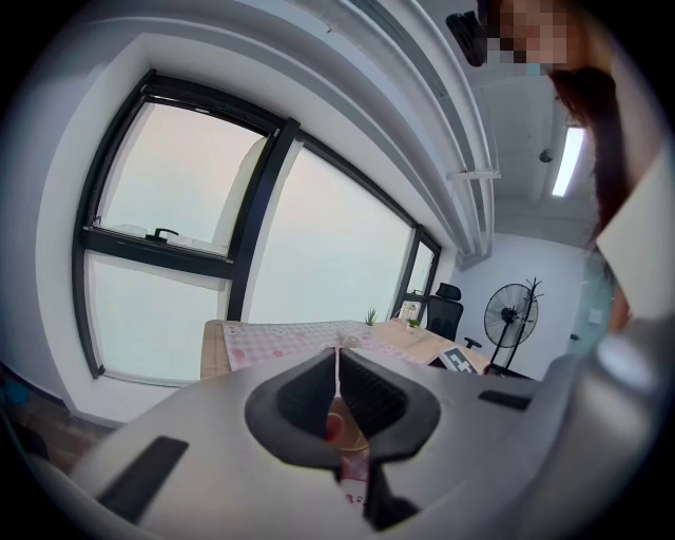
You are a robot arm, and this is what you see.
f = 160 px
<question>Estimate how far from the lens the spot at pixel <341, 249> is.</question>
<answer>120.7 centimetres.</answer>
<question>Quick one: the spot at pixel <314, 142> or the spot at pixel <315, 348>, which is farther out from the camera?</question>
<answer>The spot at pixel <314, 142>.</answer>
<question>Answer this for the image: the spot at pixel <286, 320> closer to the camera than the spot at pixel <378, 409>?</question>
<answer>No.</answer>
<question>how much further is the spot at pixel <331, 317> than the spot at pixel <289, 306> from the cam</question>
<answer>24.9 centimetres.</answer>
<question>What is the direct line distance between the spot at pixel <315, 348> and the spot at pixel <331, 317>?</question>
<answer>75.5 centimetres.</answer>
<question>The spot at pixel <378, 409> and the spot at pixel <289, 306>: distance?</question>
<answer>103.9 centimetres.</answer>
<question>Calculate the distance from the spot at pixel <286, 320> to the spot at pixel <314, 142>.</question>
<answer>117.7 centimetres.</answer>
